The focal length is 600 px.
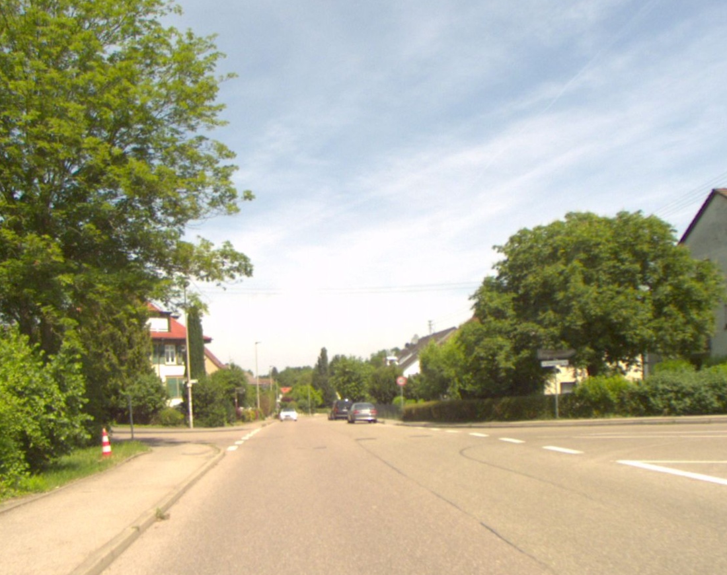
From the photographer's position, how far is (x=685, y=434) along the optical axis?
18.3 meters

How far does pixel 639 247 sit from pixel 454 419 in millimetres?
11032

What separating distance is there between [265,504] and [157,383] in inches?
1117

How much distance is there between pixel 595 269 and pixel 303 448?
16349mm

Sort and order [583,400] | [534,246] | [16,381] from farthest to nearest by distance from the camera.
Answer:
[534,246]
[583,400]
[16,381]

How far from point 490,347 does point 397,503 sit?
1948 cm

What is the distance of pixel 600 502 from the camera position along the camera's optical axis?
27.9 ft

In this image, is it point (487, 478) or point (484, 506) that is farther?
point (487, 478)

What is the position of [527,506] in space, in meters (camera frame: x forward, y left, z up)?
(8.22, -2.20, -3.01)

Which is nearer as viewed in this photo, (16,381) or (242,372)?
(16,381)

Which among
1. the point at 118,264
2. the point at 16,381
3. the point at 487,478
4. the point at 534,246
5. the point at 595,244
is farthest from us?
the point at 534,246

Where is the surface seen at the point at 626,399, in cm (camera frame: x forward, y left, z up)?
(2493, -1007, -456)

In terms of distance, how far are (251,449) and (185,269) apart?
19.3ft

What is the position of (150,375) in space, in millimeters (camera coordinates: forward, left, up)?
(38488, 14448, -5760)

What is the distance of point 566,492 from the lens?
9147mm

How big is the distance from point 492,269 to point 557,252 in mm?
2872

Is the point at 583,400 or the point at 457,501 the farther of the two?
the point at 583,400

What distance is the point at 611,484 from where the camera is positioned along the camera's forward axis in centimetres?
980

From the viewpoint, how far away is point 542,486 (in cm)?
993

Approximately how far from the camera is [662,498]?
862 cm

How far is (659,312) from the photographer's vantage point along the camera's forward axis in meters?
27.3

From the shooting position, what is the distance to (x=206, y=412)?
114 ft

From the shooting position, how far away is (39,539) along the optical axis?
19.3ft
